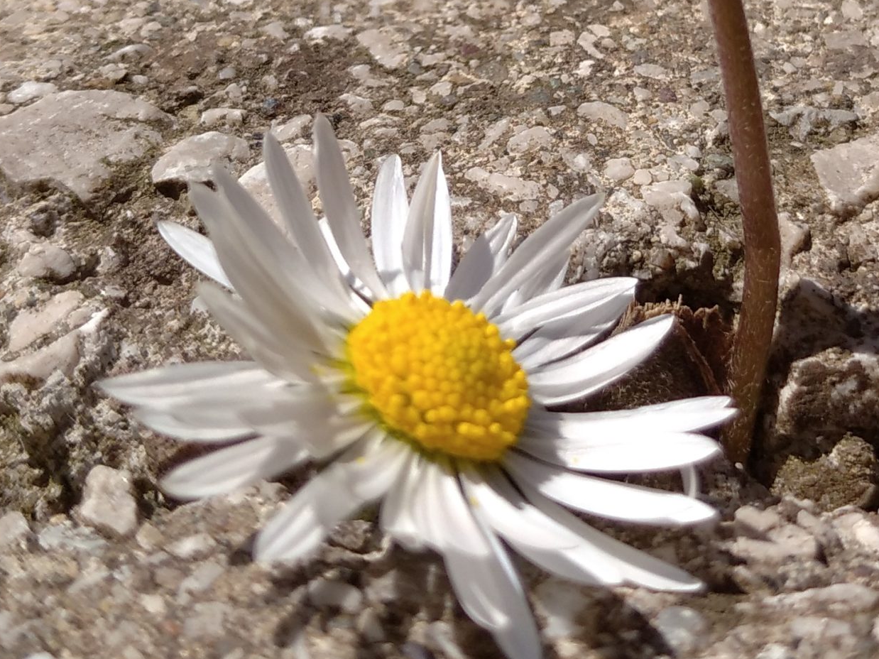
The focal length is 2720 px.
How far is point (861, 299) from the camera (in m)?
0.129
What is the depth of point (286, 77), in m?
0.139
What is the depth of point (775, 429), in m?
0.128
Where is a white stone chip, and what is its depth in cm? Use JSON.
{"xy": [68, 140], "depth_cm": 13.5}
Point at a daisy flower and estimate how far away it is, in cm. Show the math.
Location: (421, 384)
Edge pixels: (165, 237), (704, 520)
Size in pixels = sqrt((704 - 165)^2 + (520 - 237)^2) = 609 px
True size ≈ 2.6 cm
Depth = focal length * true size / size in pixels = 2720 * 2.6 / 609 = 11.6 cm
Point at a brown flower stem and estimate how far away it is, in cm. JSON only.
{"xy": [728, 26], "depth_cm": 11.7}
